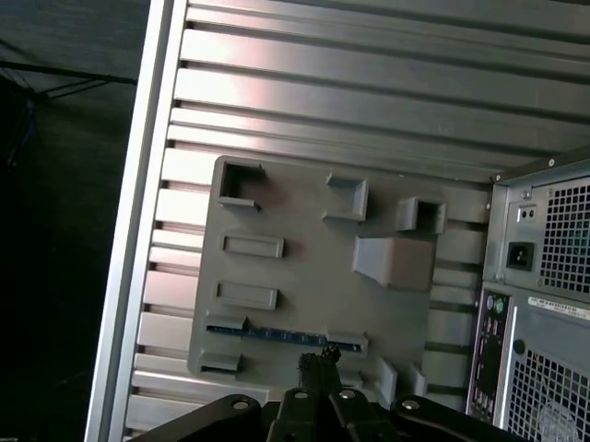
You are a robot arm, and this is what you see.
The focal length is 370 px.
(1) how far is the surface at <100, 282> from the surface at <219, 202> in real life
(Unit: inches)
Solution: Around 41 inches, point to point.
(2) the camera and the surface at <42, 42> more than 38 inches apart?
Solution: Yes
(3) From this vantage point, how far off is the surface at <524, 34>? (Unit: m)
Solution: The surface at <524, 34> sits about 0.36 metres away.
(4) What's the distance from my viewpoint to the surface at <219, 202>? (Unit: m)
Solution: Around 0.30 metres.
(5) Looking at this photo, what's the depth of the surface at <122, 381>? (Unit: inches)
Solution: I'd say 14 inches.
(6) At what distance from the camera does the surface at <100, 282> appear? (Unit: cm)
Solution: 117 centimetres or so.
